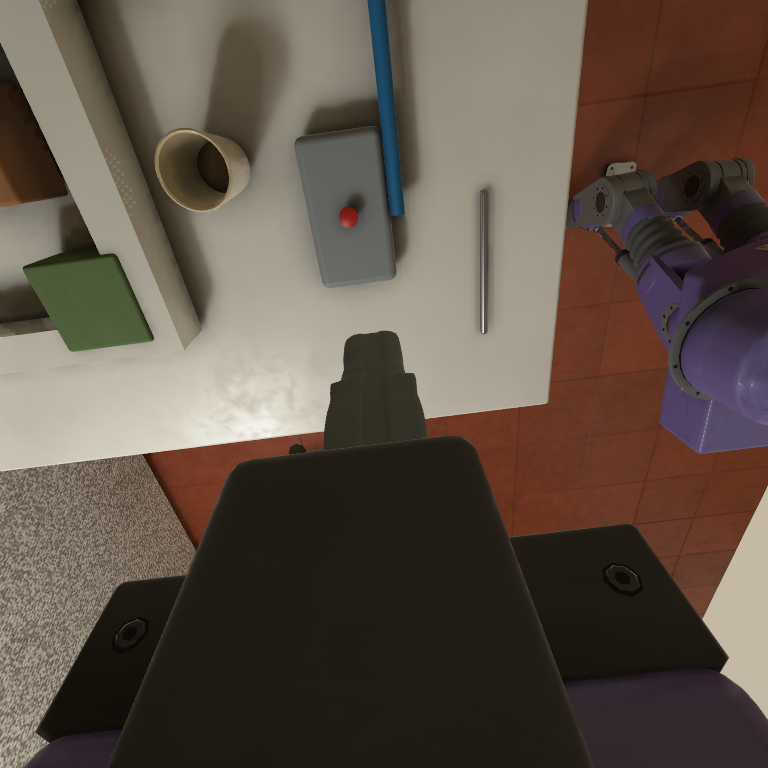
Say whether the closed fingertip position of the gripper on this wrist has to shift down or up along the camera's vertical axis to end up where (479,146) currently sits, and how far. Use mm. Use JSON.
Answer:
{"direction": "up", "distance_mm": 216}

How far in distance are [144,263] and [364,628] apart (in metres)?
0.439

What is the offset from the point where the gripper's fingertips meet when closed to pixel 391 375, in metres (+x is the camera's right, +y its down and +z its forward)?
(0.007, 0.011, -0.039)

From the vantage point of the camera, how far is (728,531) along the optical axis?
208.7 cm

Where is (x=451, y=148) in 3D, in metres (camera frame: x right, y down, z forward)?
(0.065, -0.228, 0.394)

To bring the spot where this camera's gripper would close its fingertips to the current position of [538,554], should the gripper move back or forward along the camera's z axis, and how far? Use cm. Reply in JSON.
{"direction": "back", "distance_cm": 10.9}

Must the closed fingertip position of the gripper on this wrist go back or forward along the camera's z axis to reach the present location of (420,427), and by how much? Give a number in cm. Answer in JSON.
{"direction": "back", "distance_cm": 6.3}

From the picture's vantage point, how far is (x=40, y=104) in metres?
0.320

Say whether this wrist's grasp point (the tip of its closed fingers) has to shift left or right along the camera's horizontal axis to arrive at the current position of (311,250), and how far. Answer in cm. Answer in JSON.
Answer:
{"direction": "left", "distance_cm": 7.4}

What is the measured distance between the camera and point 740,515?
202.7 centimetres

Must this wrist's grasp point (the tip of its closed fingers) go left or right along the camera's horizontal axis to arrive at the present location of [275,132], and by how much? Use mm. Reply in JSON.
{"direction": "left", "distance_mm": 97}

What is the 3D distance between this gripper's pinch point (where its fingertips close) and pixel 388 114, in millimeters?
285

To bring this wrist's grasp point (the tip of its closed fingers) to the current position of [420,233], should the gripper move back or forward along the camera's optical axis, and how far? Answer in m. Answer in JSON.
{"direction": "forward", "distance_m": 0.265}

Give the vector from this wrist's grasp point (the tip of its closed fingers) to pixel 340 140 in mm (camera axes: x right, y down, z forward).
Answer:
(-34, -202, 193)

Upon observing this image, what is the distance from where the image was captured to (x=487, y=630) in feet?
0.099

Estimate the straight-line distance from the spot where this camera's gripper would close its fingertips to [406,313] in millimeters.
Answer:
319

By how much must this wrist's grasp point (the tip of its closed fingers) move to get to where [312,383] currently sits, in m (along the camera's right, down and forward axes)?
(-0.087, 0.013, 0.353)

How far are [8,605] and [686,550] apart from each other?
2.800 m

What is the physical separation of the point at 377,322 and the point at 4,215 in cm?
38.8

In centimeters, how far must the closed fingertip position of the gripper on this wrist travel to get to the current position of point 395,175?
27.3
